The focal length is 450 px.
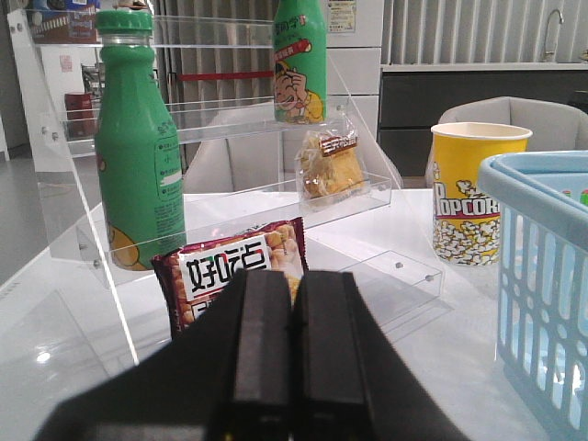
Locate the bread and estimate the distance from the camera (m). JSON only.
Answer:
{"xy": [331, 165], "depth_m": 0.508}

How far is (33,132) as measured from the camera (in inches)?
18.22

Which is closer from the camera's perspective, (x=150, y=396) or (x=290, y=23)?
(x=150, y=396)

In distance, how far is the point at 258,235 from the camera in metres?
0.39

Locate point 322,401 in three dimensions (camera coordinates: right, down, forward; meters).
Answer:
(0.004, 0.031, 0.069)

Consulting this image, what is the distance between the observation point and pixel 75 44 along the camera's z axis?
1.451 feet

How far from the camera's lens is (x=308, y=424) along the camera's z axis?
0.07 meters

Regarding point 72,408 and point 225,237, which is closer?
point 72,408

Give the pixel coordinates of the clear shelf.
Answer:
(231,197)

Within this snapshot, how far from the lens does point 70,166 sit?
368 mm

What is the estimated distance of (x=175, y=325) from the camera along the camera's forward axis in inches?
13.84

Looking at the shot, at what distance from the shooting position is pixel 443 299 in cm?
53.1

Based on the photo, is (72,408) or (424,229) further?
(424,229)

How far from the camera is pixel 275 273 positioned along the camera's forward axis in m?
0.12

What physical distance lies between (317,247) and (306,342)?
1.966 ft

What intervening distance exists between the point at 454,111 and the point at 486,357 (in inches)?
34.41

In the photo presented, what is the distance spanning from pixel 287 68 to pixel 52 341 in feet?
1.26

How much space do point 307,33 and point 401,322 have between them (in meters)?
0.34

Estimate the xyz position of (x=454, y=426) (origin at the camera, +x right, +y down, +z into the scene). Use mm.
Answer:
(23, 33, 66)

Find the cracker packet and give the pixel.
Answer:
(232, 267)
